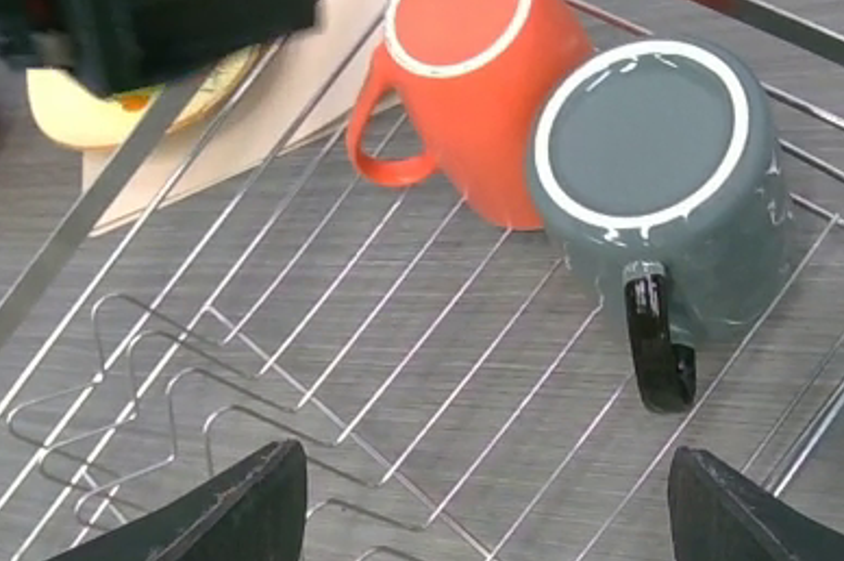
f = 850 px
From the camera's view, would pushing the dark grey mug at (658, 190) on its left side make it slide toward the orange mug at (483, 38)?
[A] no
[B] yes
[A] no
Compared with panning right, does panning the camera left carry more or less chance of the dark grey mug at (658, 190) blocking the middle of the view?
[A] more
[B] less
[B] less
